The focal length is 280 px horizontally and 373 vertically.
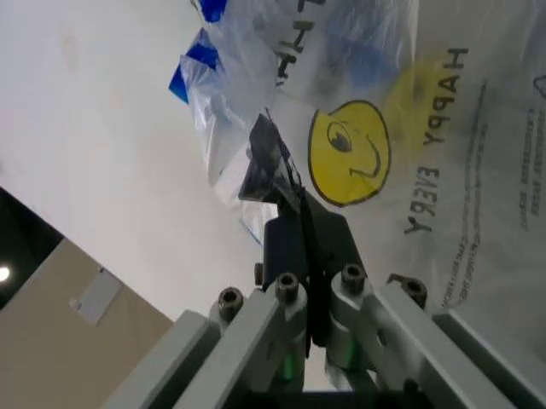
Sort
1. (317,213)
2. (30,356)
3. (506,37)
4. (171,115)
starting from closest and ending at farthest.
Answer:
(317,213) → (506,37) → (171,115) → (30,356)

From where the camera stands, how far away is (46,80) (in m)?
0.547

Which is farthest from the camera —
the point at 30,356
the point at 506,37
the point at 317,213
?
the point at 30,356

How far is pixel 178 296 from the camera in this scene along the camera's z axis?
775 mm

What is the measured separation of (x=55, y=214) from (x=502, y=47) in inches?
42.45

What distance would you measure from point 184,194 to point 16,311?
2144 millimetres

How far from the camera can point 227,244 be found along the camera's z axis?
1.856 ft

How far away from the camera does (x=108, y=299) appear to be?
6.888 ft

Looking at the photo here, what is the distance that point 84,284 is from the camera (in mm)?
2090

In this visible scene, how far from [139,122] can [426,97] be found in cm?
45.1

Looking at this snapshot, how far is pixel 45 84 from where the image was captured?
0.553 m

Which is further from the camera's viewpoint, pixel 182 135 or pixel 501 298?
pixel 182 135

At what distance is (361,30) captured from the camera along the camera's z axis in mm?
264

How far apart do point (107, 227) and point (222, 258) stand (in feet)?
1.224

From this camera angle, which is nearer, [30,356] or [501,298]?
[501,298]

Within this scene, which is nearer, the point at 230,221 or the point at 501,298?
the point at 501,298

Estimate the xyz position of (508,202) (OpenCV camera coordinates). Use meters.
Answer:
(0.233, -0.002, 0.265)

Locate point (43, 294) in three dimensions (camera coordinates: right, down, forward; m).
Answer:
(-1.631, 0.486, 1.979)

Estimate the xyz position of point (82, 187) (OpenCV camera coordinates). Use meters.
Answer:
(-0.477, -0.032, 0.702)

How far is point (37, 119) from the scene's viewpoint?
630 millimetres

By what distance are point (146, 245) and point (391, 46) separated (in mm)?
654

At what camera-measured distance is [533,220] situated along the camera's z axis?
0.847 ft

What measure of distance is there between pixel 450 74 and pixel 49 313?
2504 millimetres
